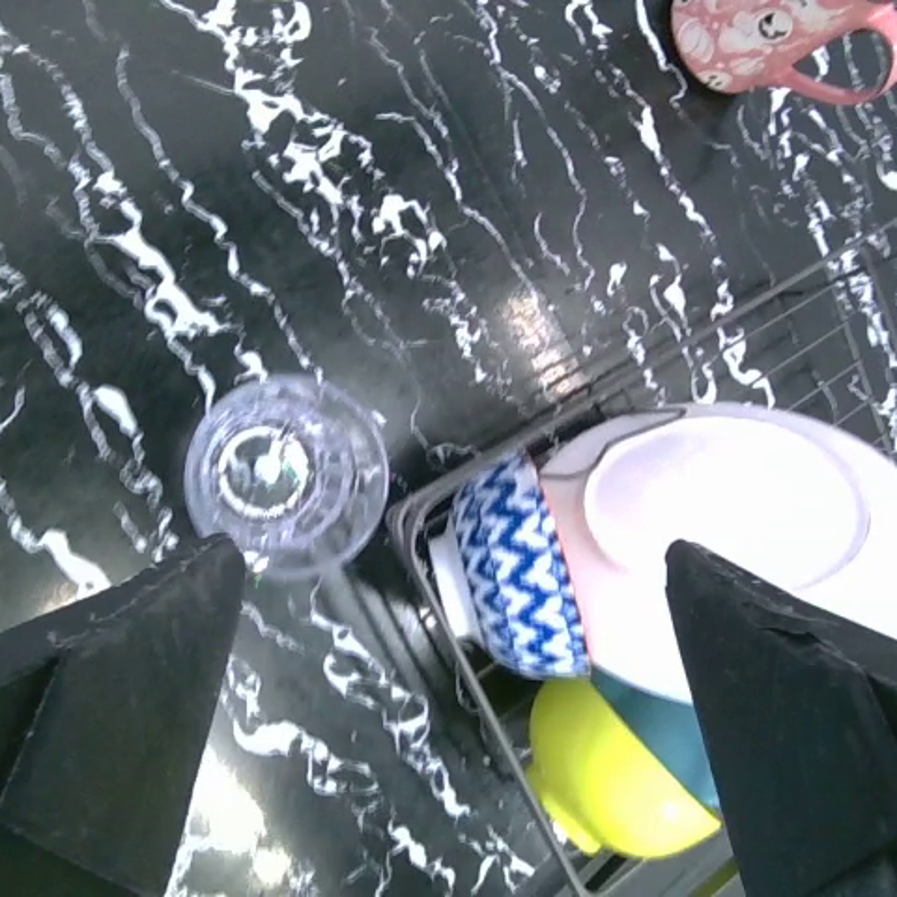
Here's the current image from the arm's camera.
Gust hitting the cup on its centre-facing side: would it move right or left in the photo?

Right.

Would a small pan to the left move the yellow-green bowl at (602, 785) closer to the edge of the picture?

Yes.

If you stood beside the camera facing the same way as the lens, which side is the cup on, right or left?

Right.

